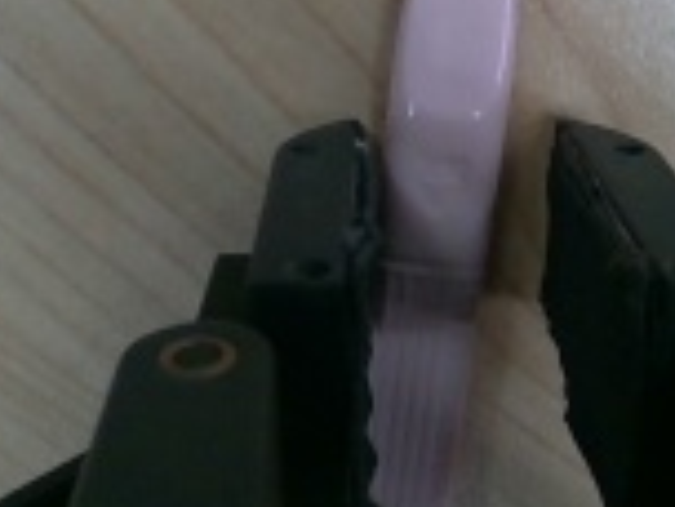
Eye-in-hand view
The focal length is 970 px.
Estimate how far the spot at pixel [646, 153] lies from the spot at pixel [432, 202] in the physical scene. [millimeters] 20 millimeters
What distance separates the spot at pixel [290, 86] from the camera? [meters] 0.108 meters
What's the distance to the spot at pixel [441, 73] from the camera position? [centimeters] 10.2 centimeters
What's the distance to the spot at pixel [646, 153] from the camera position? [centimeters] 8.4 centimeters
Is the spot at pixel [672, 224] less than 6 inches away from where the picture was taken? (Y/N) Y
